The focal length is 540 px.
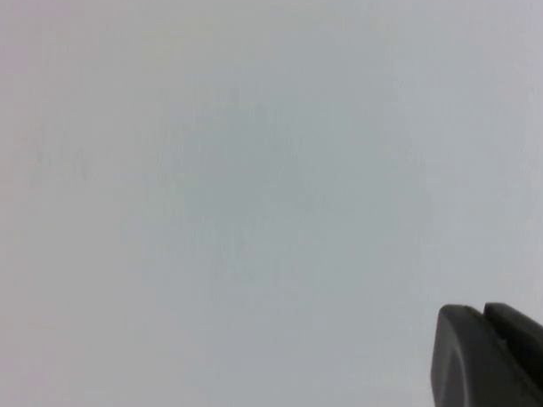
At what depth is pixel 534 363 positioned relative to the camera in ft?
0.290

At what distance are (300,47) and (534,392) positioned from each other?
0.315 m

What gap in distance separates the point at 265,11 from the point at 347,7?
0.179 ft

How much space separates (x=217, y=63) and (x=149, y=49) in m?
0.048

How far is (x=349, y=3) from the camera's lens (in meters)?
0.361

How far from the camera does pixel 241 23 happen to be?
1.200ft

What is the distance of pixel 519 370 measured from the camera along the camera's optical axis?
0.084 metres

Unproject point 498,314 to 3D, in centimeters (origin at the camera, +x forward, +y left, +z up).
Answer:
(10.5, -4.4, -2.1)

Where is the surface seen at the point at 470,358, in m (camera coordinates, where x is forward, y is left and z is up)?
(0.087, -0.032, -0.025)

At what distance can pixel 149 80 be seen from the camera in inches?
14.62

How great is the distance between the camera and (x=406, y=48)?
0.359 m

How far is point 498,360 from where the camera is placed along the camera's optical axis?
86mm

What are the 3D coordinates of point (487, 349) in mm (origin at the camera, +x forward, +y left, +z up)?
(90, -36, -24)

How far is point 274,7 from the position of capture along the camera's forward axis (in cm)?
36.4

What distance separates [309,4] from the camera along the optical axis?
1.190ft
